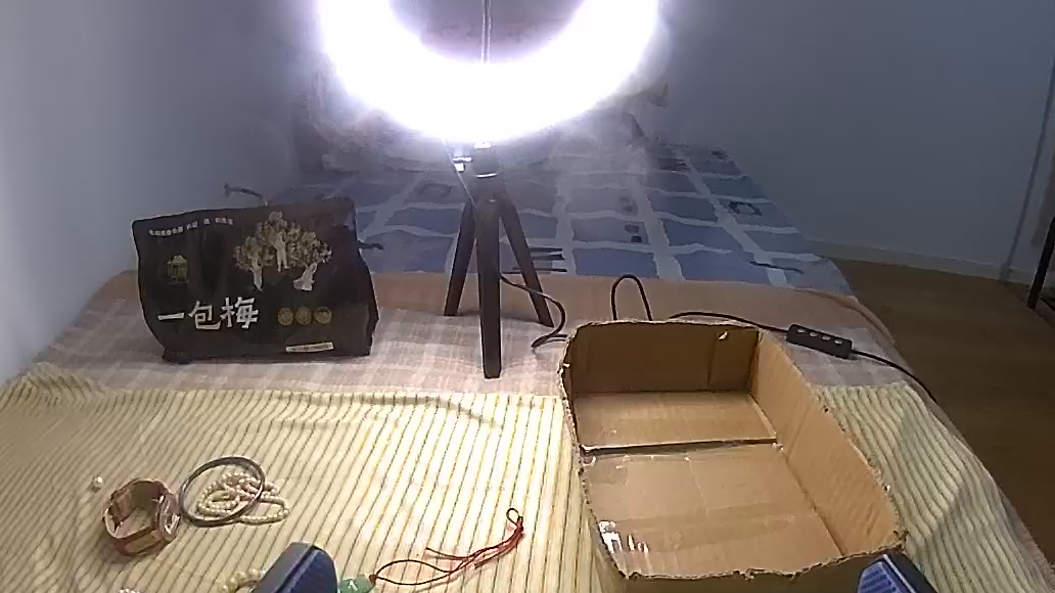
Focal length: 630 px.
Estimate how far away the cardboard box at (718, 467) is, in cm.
42.5
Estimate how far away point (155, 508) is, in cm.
36.5
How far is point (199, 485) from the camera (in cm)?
39.7
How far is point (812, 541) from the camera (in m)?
0.38
